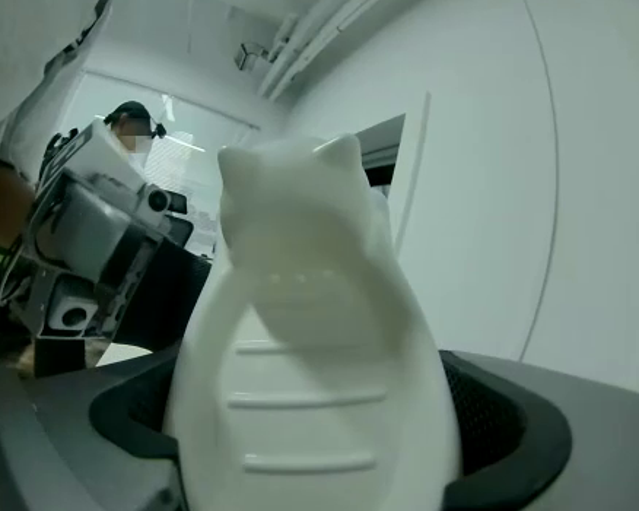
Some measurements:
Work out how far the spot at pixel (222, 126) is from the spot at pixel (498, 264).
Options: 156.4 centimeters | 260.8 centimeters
260.8 centimeters
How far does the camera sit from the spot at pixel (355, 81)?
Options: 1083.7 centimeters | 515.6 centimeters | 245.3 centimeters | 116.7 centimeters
116.7 centimeters
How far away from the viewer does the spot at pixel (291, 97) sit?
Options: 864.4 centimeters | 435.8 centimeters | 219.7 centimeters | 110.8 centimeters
219.7 centimeters
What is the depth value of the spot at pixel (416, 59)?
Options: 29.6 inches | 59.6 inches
29.6 inches
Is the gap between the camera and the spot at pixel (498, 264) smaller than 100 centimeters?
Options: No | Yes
Yes
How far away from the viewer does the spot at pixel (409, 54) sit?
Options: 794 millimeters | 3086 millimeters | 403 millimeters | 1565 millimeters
794 millimeters
